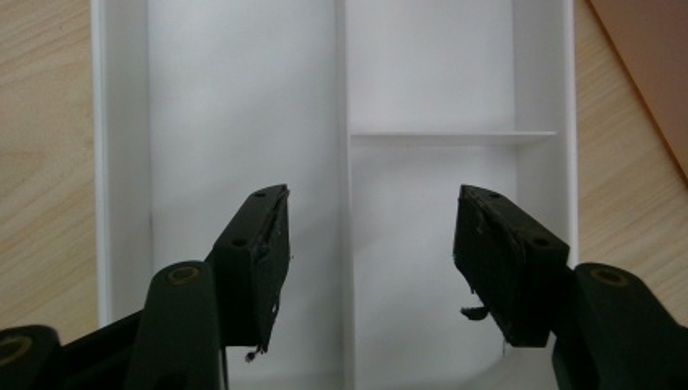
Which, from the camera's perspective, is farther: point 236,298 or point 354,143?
point 354,143

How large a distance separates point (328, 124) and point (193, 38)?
0.062 metres

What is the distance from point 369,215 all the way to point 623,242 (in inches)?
4.50

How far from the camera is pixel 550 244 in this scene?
71 millimetres

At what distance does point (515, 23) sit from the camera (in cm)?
14.9

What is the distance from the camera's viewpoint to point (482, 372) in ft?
0.488

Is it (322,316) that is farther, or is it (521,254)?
(322,316)

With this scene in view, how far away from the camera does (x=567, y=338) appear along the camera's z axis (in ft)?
0.221

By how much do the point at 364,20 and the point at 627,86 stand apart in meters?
0.119

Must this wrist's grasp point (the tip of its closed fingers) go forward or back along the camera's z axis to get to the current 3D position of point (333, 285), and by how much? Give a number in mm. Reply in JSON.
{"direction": "forward", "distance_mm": 29}

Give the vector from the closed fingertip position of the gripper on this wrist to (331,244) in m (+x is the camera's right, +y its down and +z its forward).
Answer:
(-0.014, 0.012, 0.029)

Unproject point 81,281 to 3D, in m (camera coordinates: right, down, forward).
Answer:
(-0.100, 0.033, 0.133)

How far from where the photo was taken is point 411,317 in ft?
0.477

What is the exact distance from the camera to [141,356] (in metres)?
0.049

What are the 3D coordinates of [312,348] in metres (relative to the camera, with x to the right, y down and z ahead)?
(-0.013, 0.062, 0.142)

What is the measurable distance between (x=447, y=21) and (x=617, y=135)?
9.0 cm

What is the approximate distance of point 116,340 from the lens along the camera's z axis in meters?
0.064

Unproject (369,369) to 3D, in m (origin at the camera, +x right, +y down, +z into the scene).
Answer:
(0.010, 0.071, 0.144)

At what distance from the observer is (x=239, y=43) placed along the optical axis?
0.138 meters

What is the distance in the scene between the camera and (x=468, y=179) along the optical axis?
0.485ft

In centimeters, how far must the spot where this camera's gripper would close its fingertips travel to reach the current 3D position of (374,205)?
3.1

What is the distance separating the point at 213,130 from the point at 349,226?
6.5cm

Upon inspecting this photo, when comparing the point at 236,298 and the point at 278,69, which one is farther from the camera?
the point at 278,69

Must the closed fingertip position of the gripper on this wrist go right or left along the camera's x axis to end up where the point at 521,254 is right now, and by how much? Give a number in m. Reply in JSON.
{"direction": "right", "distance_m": 0.027}

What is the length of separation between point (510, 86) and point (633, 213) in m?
0.079
